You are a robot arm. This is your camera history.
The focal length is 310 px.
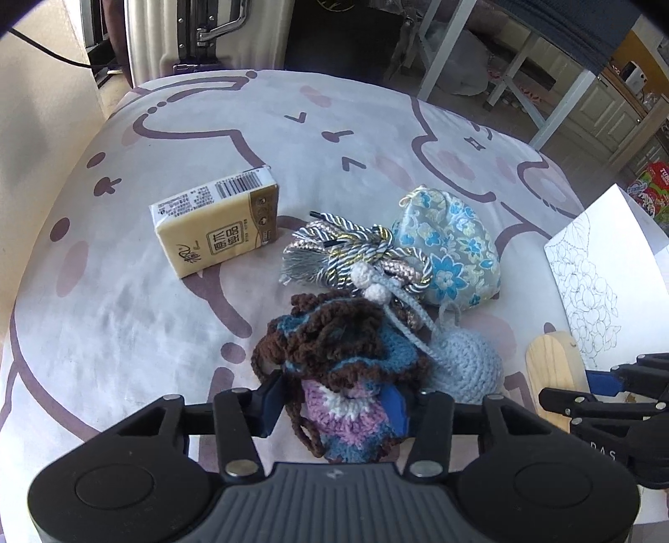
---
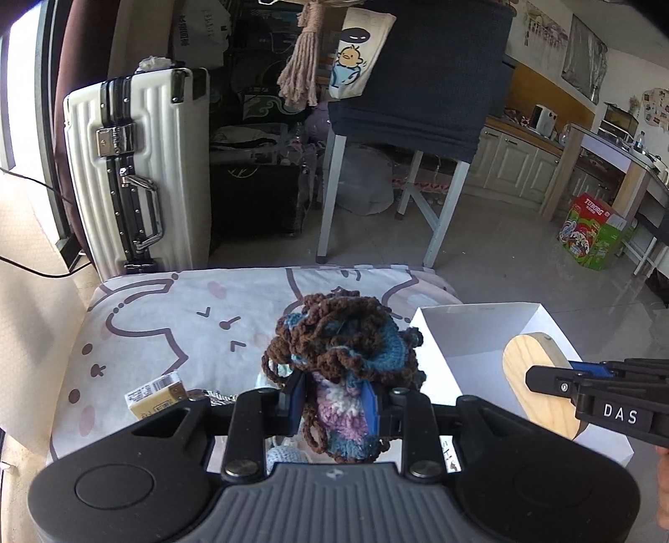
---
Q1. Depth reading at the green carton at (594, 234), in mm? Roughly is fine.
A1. 1212 mm

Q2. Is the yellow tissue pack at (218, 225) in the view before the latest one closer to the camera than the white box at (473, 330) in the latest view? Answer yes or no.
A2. yes

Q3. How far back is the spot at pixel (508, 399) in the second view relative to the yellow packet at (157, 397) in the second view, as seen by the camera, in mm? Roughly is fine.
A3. 129 mm

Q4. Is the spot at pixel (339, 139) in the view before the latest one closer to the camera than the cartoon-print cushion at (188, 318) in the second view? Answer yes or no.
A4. yes

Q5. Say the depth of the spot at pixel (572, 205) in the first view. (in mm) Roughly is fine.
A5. 378 mm

